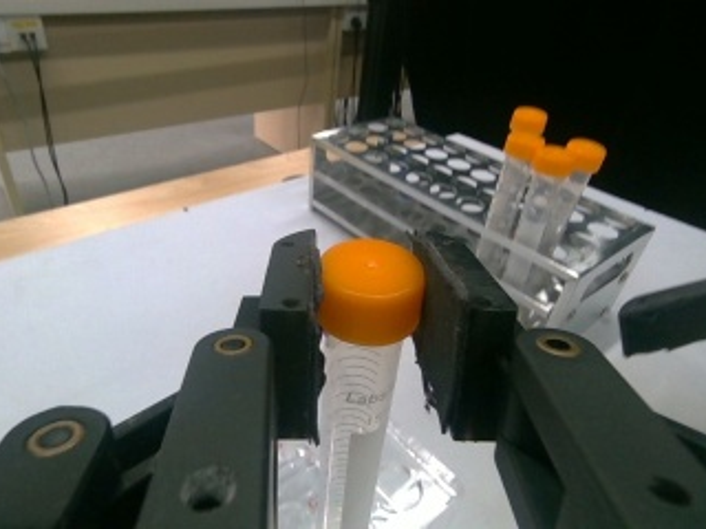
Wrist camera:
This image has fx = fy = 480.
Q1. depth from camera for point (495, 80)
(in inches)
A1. approximately 50.4 in

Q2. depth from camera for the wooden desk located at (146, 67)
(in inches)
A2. approximately 55.8 in

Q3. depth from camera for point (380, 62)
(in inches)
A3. approximately 58.4 in

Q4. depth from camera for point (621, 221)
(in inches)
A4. approximately 12.8 in

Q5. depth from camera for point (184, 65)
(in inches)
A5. approximately 58.3 in

